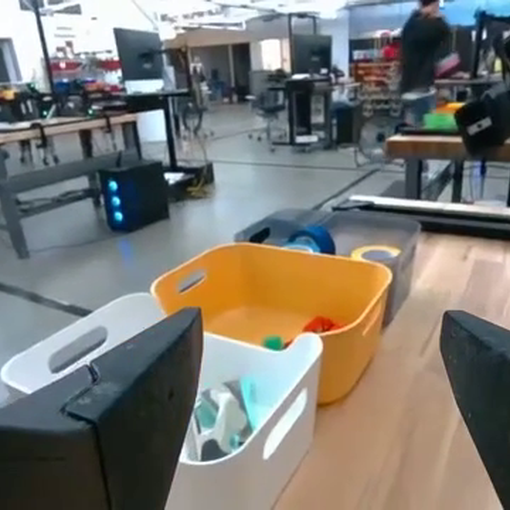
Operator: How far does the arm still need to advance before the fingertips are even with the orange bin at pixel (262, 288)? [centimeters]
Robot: 37.8 centimeters
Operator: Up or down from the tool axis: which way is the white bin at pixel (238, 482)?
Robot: down
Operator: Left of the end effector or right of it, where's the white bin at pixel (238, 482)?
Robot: left
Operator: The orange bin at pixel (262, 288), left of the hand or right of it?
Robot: left
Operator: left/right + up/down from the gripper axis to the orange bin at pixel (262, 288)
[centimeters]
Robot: 3.5 centimeters to the left, then 15.2 centimeters down
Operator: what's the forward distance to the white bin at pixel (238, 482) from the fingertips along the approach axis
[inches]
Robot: 3.7 inches
